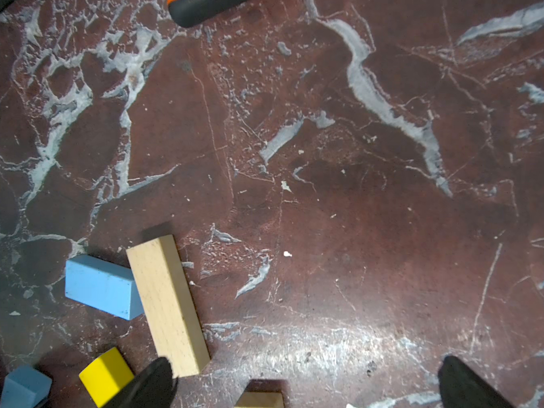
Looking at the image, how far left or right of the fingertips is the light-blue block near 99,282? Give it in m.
Left by 0.149 meters.
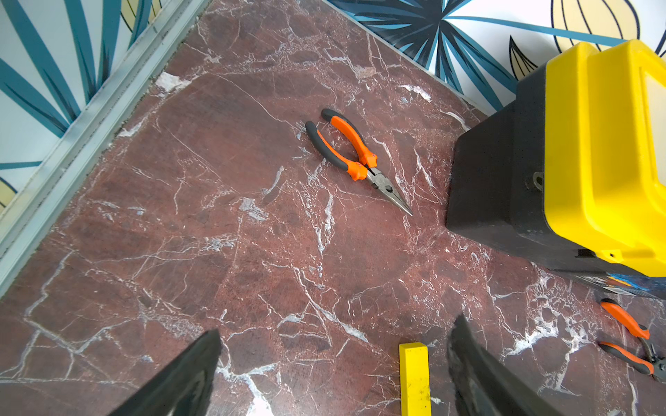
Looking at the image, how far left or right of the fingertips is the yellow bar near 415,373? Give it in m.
Right by 0.090 meters.
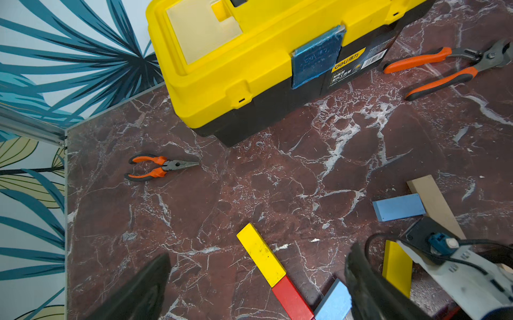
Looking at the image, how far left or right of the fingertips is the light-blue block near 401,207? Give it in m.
Right by 0.216 meters.
